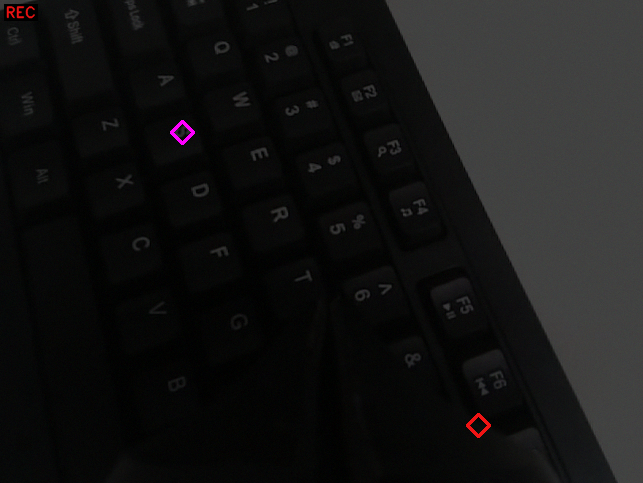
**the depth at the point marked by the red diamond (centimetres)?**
6.5

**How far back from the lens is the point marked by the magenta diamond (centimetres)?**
14.2

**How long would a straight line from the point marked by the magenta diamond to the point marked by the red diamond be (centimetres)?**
11.1

